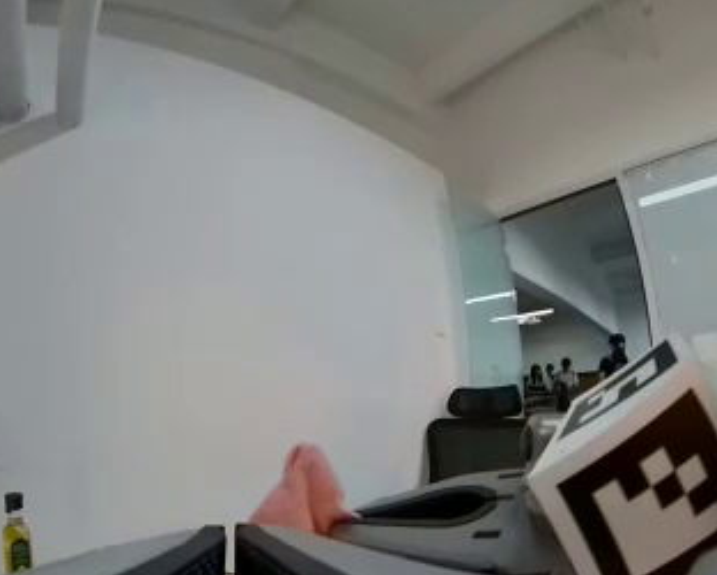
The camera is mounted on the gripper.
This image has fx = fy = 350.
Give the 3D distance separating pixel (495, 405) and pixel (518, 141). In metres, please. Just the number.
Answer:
2.26
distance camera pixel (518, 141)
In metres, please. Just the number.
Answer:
2.98
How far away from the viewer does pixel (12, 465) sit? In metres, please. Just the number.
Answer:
0.53
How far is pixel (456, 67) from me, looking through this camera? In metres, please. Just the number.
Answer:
2.91
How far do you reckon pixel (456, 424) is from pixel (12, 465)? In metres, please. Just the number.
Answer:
1.85
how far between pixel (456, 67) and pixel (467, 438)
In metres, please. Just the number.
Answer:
2.84
